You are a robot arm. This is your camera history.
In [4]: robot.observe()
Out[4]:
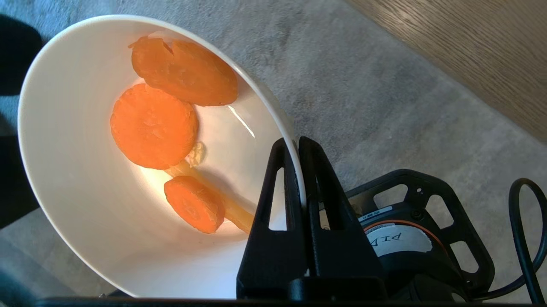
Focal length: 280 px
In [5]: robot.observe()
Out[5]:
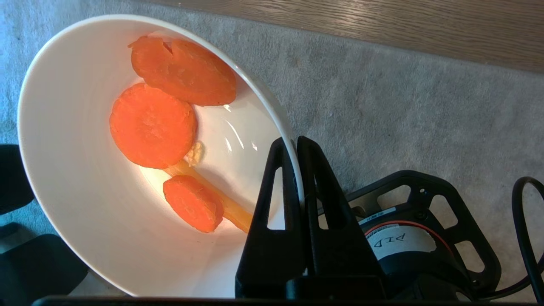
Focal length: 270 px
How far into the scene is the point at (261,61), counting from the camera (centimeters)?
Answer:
75.7
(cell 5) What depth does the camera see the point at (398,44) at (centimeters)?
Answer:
67.7
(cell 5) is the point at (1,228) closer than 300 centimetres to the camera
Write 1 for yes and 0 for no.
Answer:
1
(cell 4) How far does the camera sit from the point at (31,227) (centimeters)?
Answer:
113.7
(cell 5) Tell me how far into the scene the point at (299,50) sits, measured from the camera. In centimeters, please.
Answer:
72.9
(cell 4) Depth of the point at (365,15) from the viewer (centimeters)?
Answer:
67.1
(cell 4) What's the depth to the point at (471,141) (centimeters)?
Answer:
68.7
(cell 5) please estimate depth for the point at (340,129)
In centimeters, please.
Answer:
75.2
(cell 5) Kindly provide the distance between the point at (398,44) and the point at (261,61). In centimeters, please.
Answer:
35.5
